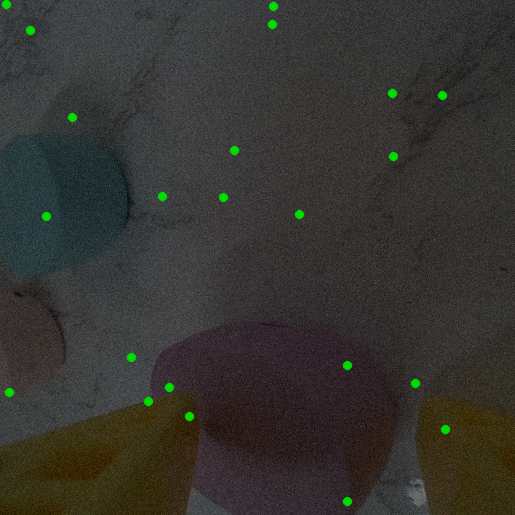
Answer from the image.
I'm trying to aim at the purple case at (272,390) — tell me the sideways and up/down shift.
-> left: 0.7 cm / up: 1.1 cm
